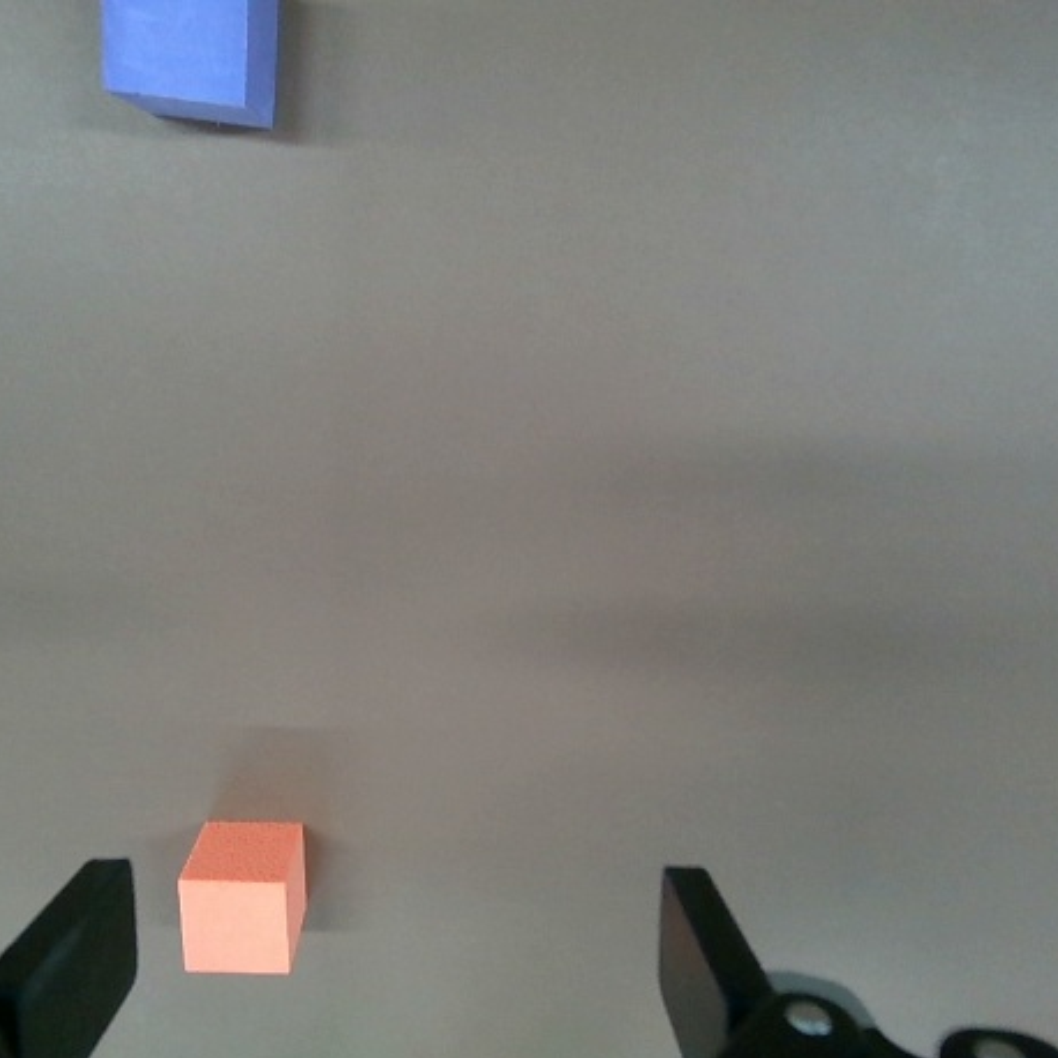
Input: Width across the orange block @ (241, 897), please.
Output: 7.7 cm
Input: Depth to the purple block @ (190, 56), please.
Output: 36.8 cm
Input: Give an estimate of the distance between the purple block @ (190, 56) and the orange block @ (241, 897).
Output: 41.9 cm
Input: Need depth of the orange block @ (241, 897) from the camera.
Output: 49.8 cm
